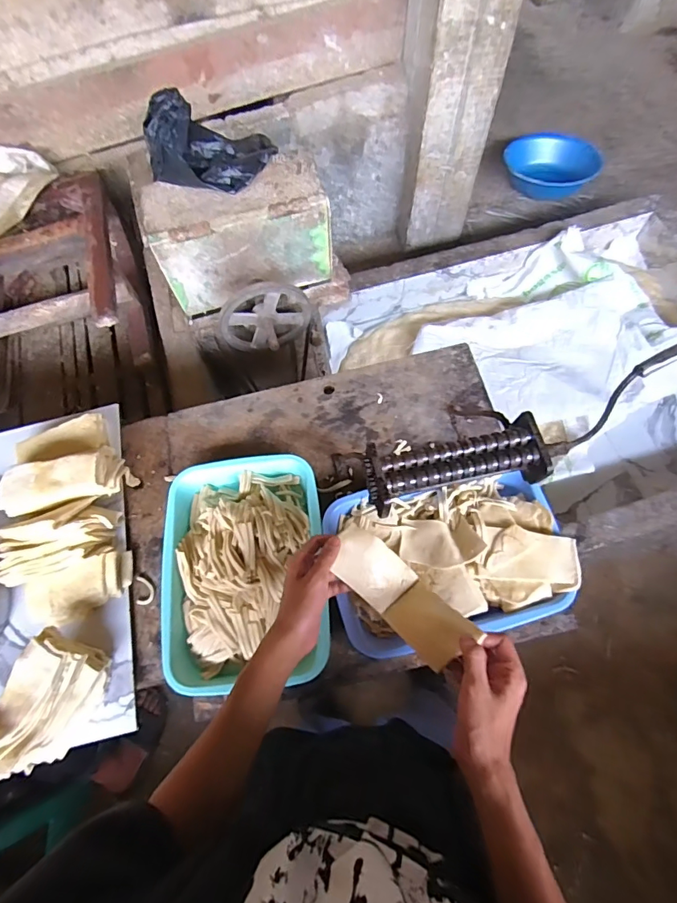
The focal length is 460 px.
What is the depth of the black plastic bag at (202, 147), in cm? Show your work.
Edge pixels: (149, 100), (268, 163)
Physical size ≈ 25.4 cm
Size in pixels = √((268 − 149)² + (163 − 100)²) = 135 px
Distance = focal length × physical size / size in pixels = 460 × 25.4 / 135 = 86.5 cm
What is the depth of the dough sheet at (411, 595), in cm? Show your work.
Edge pixels: (340, 544), (461, 654)
Physical size ≈ 19.3 cm
Size in pixels = √((461 − 340)² + (654 − 544)²) = 164 px
Distance = focal length × physical size / size in pixels = 460 × 19.3 / 164 = 54.1 cm
